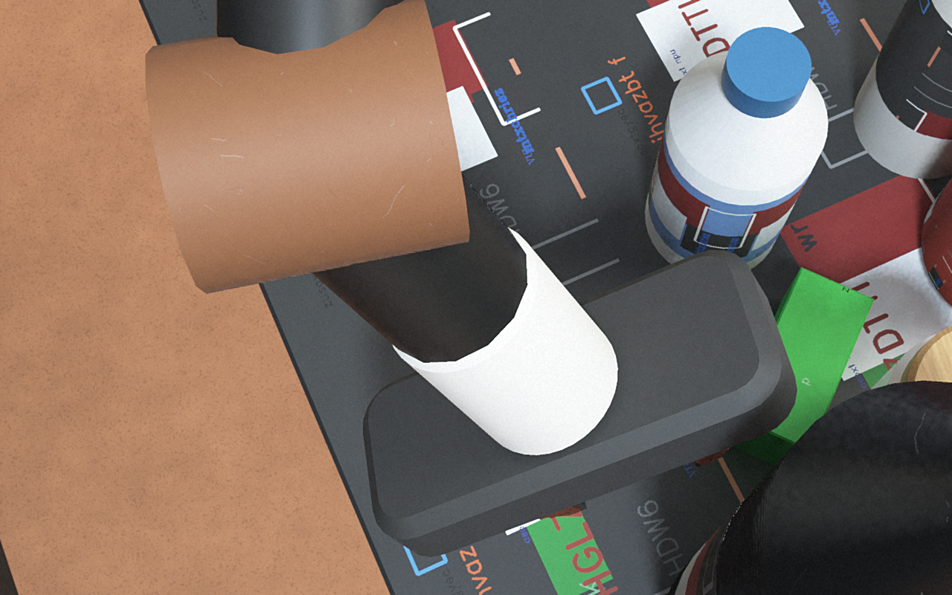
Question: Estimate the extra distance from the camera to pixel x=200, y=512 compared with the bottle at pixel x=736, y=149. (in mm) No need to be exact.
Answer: By about 862 millimetres.

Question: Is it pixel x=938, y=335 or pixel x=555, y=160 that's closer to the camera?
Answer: That's pixel x=938, y=335.

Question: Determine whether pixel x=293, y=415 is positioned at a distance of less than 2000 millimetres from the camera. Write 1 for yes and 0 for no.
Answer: 1

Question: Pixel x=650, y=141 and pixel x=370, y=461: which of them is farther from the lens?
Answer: Pixel x=650, y=141 is farther.

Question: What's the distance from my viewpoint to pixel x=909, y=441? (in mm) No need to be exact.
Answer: 301 millimetres from the camera.

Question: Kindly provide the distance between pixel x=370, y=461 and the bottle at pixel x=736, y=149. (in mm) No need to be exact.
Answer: About 182 millimetres, straight-line.

